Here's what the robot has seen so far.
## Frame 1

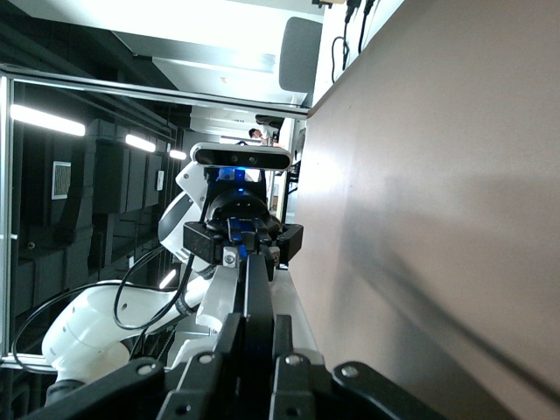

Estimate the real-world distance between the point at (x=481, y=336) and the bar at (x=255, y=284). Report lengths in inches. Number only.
6.5

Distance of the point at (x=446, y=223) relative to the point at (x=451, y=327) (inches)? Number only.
3.3

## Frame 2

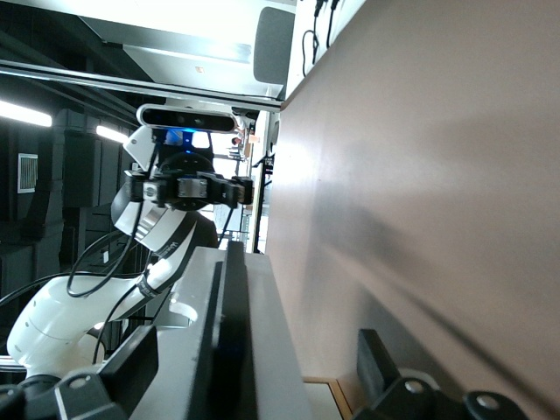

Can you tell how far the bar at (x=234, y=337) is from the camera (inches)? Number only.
5.9

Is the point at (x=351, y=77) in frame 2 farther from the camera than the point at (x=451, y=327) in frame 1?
yes

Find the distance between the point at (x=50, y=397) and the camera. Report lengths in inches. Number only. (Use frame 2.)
4.0

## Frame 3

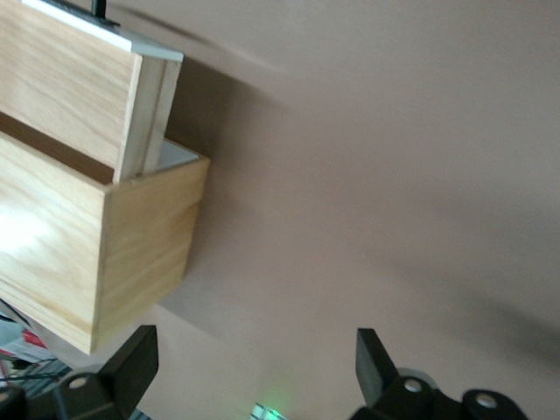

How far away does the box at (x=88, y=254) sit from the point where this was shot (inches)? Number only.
15.4

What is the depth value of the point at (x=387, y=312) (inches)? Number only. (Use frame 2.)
12.3

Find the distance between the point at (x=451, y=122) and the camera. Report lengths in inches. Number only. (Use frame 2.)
9.5

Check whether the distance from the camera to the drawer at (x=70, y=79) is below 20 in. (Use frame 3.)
yes

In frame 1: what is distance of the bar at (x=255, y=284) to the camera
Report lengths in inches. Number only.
7.1

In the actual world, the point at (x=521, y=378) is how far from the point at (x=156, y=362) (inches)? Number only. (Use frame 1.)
7.9

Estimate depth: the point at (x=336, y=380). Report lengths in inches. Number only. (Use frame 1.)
4.2

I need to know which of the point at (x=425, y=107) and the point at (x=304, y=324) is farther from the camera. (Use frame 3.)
point at (x=304, y=324)

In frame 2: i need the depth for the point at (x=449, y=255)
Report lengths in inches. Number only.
9.0

